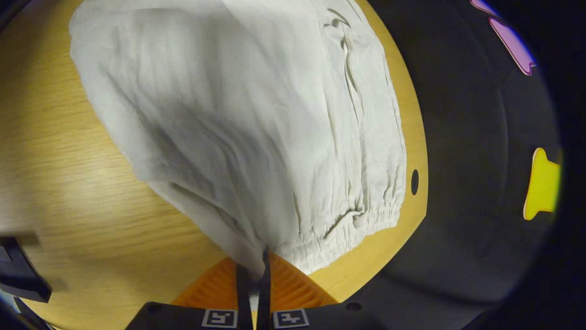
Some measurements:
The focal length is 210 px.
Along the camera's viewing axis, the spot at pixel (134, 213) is 4 in out.
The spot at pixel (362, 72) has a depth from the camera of 10 in.
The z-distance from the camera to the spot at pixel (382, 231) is 12 in.
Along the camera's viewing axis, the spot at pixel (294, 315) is 2 in out.
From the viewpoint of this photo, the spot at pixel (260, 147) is 5 in away.
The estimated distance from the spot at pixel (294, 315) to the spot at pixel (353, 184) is 7 in.
